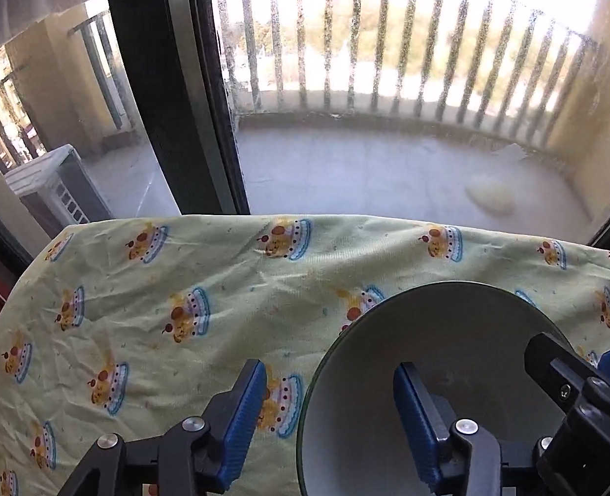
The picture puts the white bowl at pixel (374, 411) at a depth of 10.2cm.
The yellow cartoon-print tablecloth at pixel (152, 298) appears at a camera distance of 19.3cm.
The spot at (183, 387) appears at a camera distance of 15.4cm.
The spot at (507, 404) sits 10.2cm from the camera.
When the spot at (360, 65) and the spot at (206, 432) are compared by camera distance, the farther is the spot at (360, 65).
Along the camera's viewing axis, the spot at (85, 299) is 19.5cm out.
